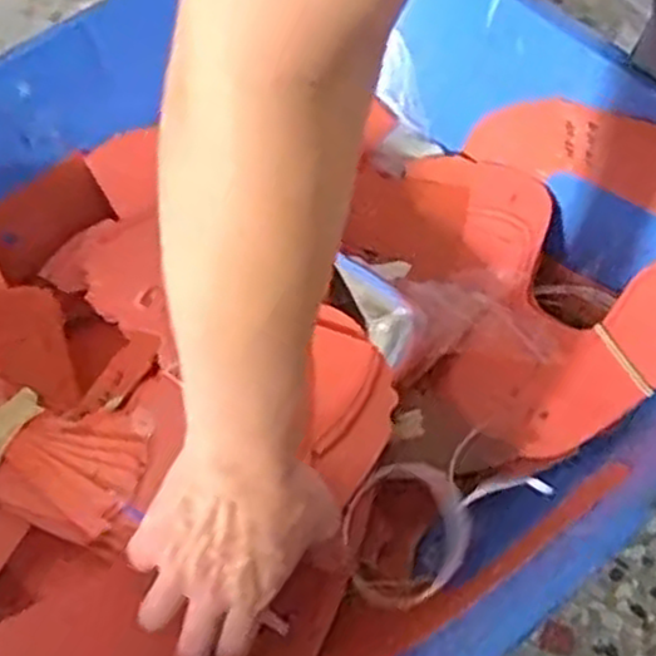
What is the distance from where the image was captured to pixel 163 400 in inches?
22.13

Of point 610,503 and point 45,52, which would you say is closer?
point 610,503

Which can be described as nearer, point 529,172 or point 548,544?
point 548,544

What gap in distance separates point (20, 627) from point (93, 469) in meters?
0.10

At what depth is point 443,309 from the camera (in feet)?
2.07

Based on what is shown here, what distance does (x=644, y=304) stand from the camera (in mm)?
572

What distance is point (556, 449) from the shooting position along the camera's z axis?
22.82 inches

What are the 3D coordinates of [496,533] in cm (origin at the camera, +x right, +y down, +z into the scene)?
(10.5, 12.8, 55.1)

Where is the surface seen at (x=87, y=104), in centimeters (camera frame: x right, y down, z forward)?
(-17.9, -16.6, 68.5)

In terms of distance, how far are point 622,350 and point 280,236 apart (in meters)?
0.34

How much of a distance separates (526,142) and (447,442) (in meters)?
0.22

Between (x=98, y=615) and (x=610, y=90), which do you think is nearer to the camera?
(x=98, y=615)

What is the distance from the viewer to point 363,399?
0.56m

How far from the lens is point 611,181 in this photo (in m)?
0.60

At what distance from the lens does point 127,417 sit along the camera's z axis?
55.8 cm

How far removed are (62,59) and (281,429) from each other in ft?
1.26

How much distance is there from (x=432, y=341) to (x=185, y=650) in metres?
0.26

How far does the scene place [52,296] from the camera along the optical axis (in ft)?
2.11

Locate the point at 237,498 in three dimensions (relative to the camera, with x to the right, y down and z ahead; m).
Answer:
(-0.044, 0.084, 0.445)

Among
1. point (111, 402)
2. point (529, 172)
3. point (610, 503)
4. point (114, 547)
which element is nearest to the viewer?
point (610, 503)

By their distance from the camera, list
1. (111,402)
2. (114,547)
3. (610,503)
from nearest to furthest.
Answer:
(610,503) < (114,547) < (111,402)

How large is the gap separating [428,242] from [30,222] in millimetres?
301

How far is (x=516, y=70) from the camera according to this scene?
2.099ft
